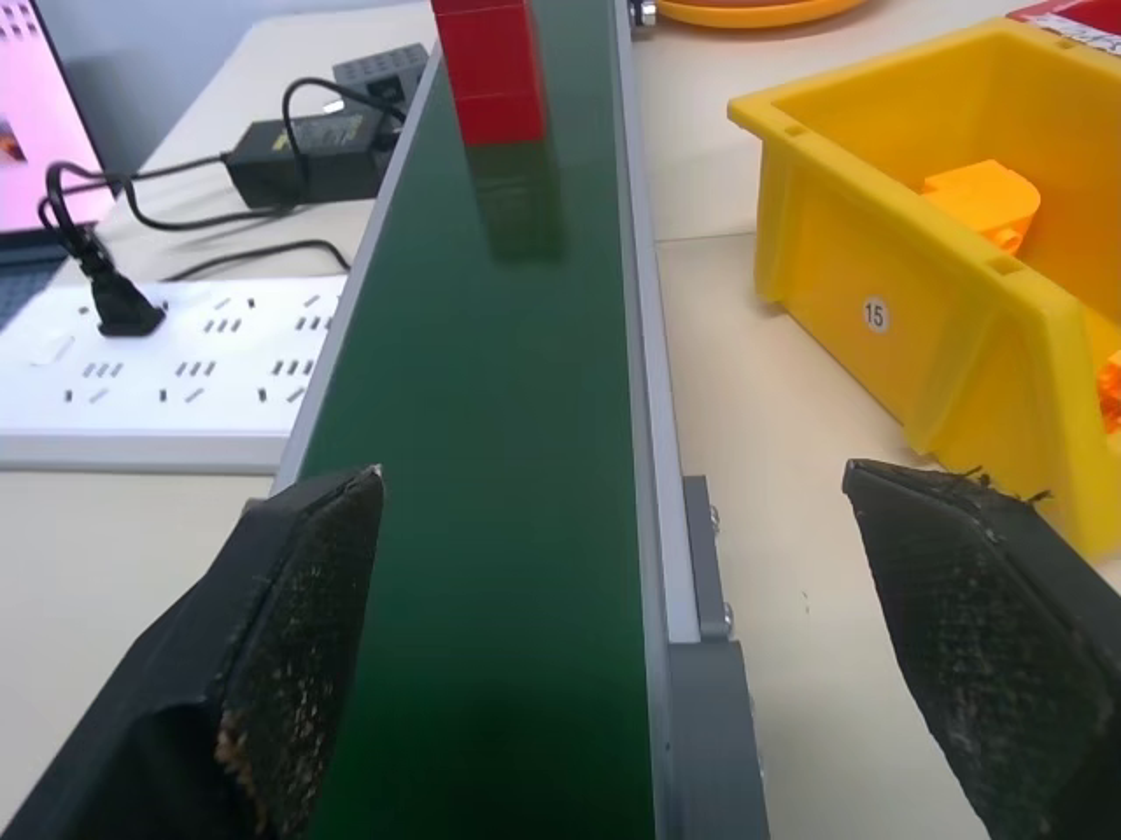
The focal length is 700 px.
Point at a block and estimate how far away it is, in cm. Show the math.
Position in the image: (487, 44)
Edges: (446, 57), (535, 47)
Apparent size = √((535 − 446)² + (57 − 47)²) = 90 px
True size ≈ 3.2 cm
Depth = focal length × true size / apparent size = 700 × 3.2 / 90 = 24.9 cm
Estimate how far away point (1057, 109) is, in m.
0.247
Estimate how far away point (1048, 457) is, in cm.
17.0
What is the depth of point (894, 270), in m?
0.206
